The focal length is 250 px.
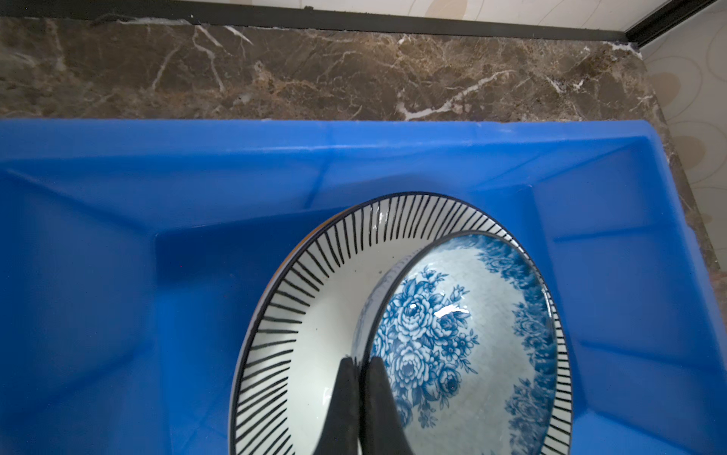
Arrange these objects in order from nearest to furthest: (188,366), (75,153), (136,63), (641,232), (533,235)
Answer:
(75,153), (188,366), (136,63), (641,232), (533,235)

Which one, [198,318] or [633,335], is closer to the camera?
[198,318]

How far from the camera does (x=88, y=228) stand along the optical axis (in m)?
0.10

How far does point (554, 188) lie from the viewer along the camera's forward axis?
249mm

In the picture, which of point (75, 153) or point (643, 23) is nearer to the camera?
point (75, 153)

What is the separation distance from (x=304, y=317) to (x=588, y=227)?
0.838 ft

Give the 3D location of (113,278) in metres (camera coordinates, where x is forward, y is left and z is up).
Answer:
(0.112, 0.109, -0.021)

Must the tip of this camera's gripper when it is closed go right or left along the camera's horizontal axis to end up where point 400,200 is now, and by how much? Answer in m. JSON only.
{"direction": "right", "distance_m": 0.024}

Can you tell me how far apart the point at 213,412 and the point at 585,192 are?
12.77 inches

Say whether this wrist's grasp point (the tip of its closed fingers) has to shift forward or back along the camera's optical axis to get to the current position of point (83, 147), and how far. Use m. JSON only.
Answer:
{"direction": "back", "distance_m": 0.020}

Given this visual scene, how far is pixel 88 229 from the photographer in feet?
0.33

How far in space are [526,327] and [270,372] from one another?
0.451 ft

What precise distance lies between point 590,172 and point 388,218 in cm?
20.0

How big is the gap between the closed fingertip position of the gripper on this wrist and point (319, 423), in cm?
6.9

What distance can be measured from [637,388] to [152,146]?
14.00 inches

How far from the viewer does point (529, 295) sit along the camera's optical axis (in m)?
0.14

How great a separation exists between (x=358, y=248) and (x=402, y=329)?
52 mm

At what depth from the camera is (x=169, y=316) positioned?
0.15 meters

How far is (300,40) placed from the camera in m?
0.21

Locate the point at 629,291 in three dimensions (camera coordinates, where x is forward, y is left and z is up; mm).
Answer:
(208, -220, -49)

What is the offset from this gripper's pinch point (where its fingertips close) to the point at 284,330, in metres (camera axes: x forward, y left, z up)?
(0.034, 0.037, 0.002)

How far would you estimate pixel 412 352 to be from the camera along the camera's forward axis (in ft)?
0.50

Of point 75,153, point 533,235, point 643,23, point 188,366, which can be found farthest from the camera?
point 643,23

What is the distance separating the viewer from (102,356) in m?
0.10

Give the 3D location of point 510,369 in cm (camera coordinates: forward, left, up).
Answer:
(14.3, -8.5, -7.5)

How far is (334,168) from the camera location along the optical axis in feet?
0.39

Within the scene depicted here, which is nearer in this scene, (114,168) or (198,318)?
(114,168)
